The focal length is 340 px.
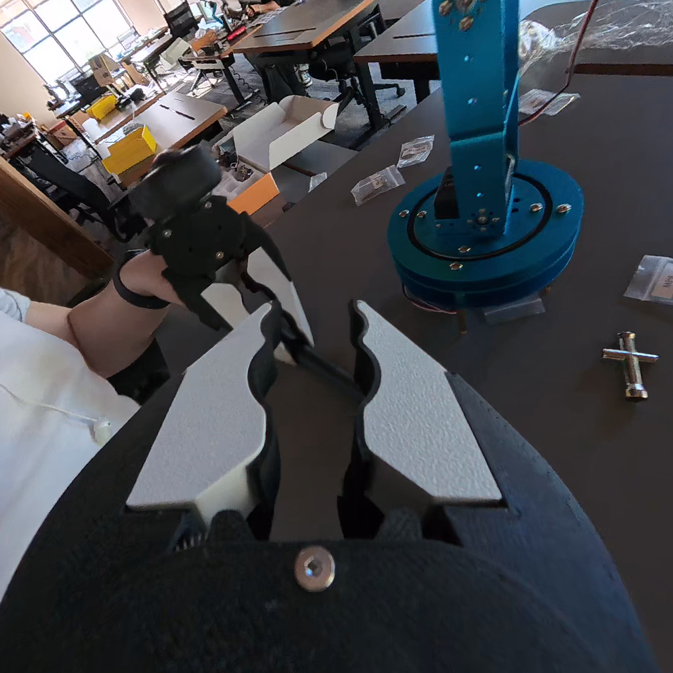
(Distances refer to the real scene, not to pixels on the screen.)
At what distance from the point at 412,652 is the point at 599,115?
48.4 cm

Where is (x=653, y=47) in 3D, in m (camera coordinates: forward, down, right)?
(0.384, -0.316, 0.344)

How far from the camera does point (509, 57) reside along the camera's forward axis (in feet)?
0.583

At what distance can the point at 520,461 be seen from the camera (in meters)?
0.072

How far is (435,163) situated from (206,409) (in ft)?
1.394

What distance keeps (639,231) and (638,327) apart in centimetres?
9.0

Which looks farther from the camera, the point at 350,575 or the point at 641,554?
the point at 641,554

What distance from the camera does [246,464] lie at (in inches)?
2.71

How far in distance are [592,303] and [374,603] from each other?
0.277 meters

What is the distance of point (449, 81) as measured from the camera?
6.04 inches

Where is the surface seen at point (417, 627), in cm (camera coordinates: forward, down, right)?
(4.6, 3.8, 1.0)

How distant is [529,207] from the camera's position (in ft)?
0.729

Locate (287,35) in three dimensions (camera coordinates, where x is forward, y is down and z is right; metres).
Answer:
(2.313, -2.098, -0.353)

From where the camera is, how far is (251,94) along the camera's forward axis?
4.308 metres

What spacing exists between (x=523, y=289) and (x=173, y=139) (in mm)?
2305

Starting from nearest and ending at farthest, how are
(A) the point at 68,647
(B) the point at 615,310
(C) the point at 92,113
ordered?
(A) the point at 68,647 < (B) the point at 615,310 < (C) the point at 92,113

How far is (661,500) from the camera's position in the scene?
184 millimetres

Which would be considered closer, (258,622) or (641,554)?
(258,622)

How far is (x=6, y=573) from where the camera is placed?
0.618 ft

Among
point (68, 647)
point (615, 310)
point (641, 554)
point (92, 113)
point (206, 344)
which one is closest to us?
point (68, 647)

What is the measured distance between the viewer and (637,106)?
34.4 cm

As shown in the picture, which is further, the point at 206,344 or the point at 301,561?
the point at 206,344

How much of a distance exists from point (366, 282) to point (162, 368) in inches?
12.86
